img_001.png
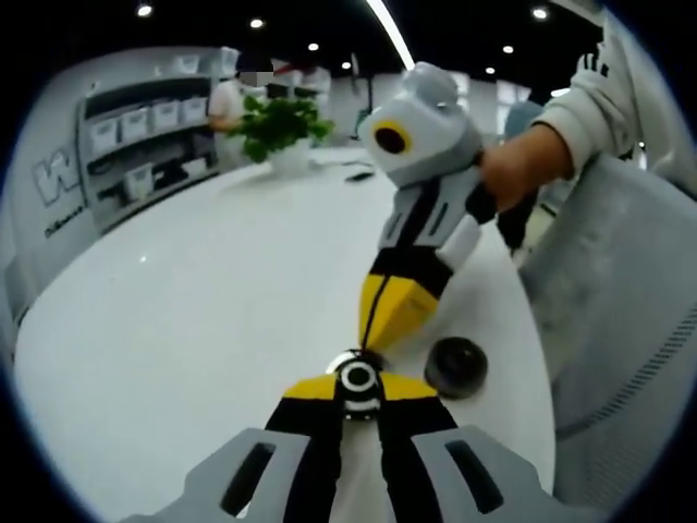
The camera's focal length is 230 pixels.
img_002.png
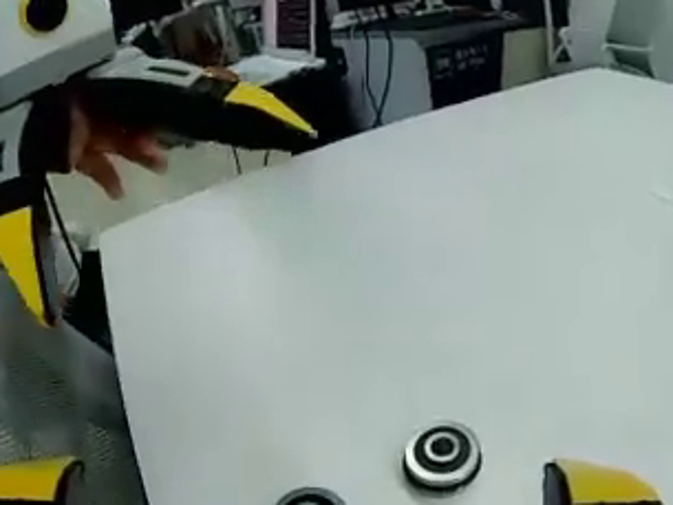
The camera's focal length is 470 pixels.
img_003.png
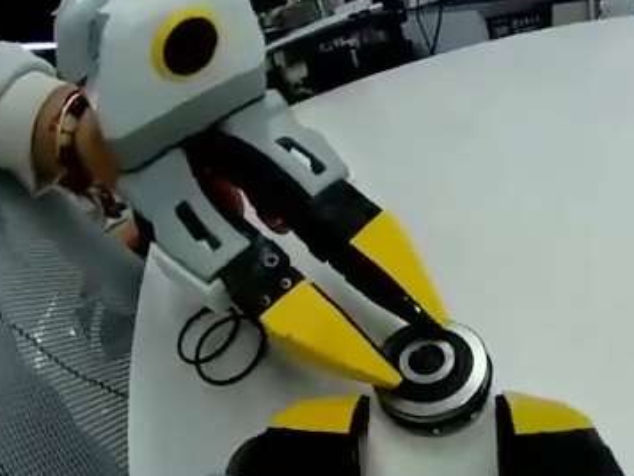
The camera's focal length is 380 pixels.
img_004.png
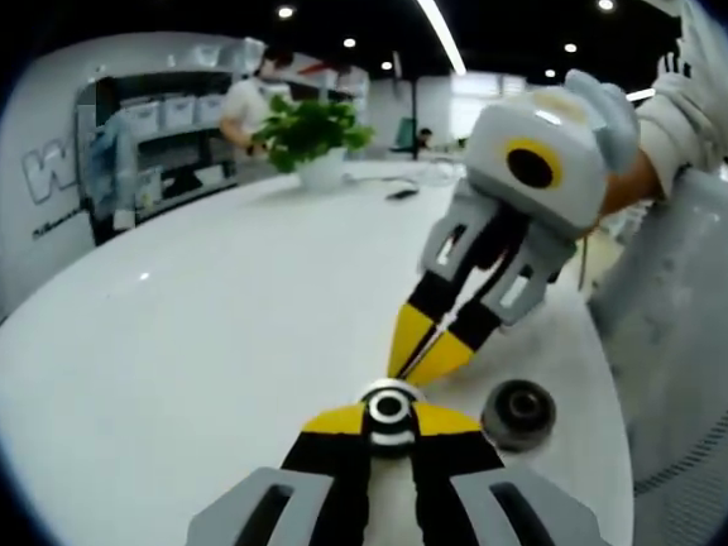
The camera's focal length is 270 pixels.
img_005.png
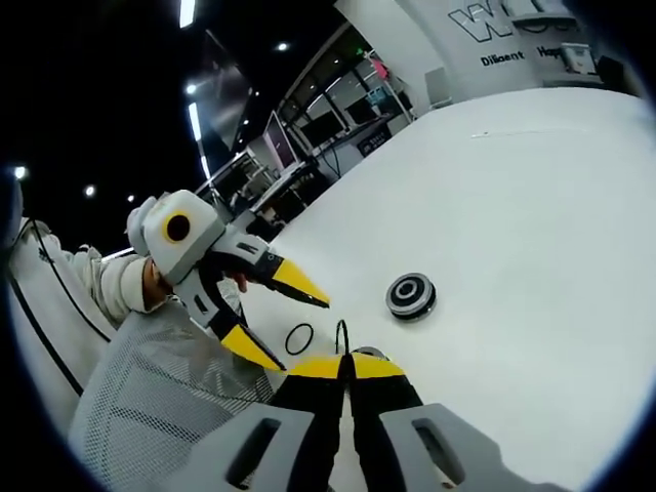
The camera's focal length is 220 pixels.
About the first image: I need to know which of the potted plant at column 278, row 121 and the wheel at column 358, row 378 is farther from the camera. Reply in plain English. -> Probably the potted plant.
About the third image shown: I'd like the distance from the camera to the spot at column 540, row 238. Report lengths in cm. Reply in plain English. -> Looks like 16.7 cm.
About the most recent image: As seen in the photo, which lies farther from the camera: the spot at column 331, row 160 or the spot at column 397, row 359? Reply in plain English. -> The spot at column 331, row 160 lies farther out.
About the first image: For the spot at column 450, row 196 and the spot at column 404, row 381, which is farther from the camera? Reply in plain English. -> The spot at column 450, row 196 is the more distant one.
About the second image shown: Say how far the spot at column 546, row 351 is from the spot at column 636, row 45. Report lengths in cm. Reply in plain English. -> Around 217.6 cm, point to point.
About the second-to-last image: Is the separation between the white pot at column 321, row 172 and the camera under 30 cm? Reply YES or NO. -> NO
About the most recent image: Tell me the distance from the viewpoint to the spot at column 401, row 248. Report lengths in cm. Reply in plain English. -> The spot at column 401, row 248 sits about 25.3 cm away.
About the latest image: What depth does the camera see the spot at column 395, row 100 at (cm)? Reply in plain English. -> I'd estimate 211.1 cm.
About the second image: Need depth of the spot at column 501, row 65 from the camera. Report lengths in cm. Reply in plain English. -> Roughly 226.8 cm from the viewpoint.
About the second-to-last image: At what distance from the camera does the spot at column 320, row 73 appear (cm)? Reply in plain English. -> It's 280.1 cm away.
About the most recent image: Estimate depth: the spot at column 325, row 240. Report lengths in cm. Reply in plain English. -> It's about 40.6 cm away.
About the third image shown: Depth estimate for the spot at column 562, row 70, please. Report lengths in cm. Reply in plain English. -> About 36.6 cm.
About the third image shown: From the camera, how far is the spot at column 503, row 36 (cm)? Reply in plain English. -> About 174.4 cm.
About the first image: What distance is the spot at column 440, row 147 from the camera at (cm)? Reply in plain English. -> It's 12.5 cm away.
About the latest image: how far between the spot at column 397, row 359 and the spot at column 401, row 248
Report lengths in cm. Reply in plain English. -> Around 13.8 cm, point to point.
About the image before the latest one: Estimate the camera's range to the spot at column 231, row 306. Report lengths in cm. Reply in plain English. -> The camera is 24.3 cm from the spot at column 231, row 306.
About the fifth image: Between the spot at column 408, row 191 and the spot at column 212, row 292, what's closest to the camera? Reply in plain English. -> The spot at column 212, row 292, by the look of it.
